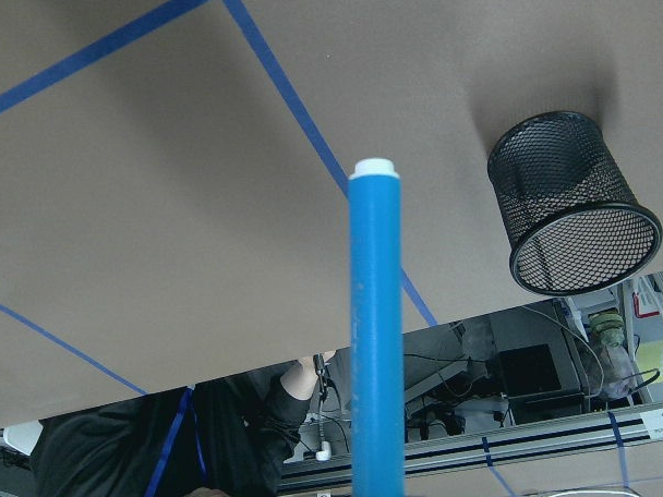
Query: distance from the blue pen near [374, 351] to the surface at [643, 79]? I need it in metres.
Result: Close to 0.315 metres.
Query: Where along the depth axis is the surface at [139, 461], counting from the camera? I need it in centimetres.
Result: 87.5 centimetres or so.
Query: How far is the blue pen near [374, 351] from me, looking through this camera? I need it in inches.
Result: I'd estimate 5.0 inches.
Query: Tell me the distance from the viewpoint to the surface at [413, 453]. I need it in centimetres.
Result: It's 110.7 centimetres away.
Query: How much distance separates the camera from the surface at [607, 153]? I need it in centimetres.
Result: Somewhere near 33.6 centimetres.
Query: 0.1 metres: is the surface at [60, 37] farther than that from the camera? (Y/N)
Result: Y
